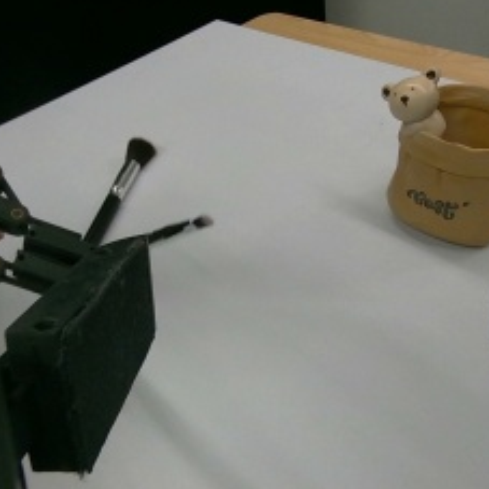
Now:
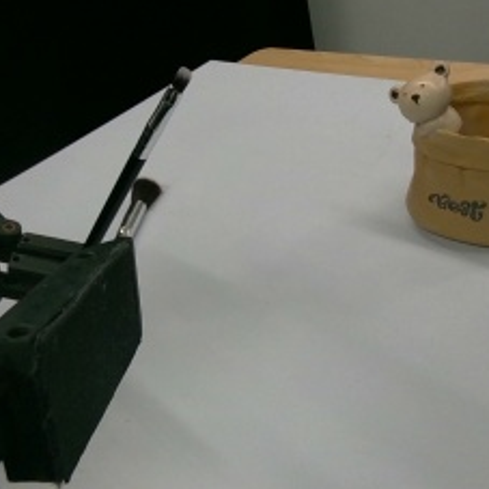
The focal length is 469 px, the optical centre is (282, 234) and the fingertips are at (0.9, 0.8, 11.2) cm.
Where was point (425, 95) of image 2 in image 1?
[413, 98]
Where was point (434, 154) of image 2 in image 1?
[416, 153]
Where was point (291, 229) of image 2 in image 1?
[277, 206]
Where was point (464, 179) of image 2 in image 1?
[441, 181]
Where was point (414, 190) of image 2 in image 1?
[395, 184]
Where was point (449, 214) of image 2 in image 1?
[424, 210]
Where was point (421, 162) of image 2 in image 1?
[403, 159]
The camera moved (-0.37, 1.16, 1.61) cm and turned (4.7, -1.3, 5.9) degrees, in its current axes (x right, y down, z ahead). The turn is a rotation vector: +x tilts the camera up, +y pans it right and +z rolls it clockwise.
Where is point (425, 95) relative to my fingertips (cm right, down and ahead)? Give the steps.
Match in image 1: (413, 98)
Lens distortion: small
Without the rotation = (413, 98) rotated by (-4.7, 1.3, -5.9) degrees = (409, 125)
Shift in y = 125 - 95 = 30 px
Pixels from centre = 125 - 234 = -109 px
Depth = (focal length · move down - pixels from centre · move ahead) / shift = (469 · 1.16 - (-109) · 1.61) / 30 = (544.04 - (-175.49)) / 30 = 719.53 / 30 = 24.0 cm
Right of the camera = (x - centre x) · depth / focal length = (425 - 282) · 24.0 / 469 = 7.3 cm
Down from the camera = (y - centre y) · depth / focal length = (95 - 234) · 24.0 / 469 = -7.1 cm
Offset = (right, down, depth) - fingertips = (7.3, -7.1, 24.0) - (0.9, 0.8, 11.2) = (6.4, -7.9, 12.8) cm
Between the fingers? no
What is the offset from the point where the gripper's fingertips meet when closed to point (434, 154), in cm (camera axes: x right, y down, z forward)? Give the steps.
Match in image 1: (416, 153)
Lens distortion: small
Without the rotation = (416, 153) rotated by (-4.7, 1.3, -5.9) degrees = (419, 178)
Shift in y = 178 - 154 = 24 px
Pixels from centre = 178 - 234 = -56 px
Depth = (focal length · move down - pixels from centre · move ahead) / shift = (469 · 1.16 - (-56) · 1.61) / 24 = (544.04 - (-90.16)) / 24 = 634.2 / 24 = 26.4 cm
Right of the camera = (x - centre x) · depth / focal length = (434 - 282) · 26.4 / 469 = 8.6 cm
Down from the camera = (y - centre y) · depth / focal length = (154 - 234) · 26.4 / 469 = -4.5 cm
Offset = (right, down, depth) - fingertips = (8.6, -4.5, 26.4) - (0.9, 0.8, 11.2) = (7.7, -5.3, 15.2) cm
Between the fingers? no
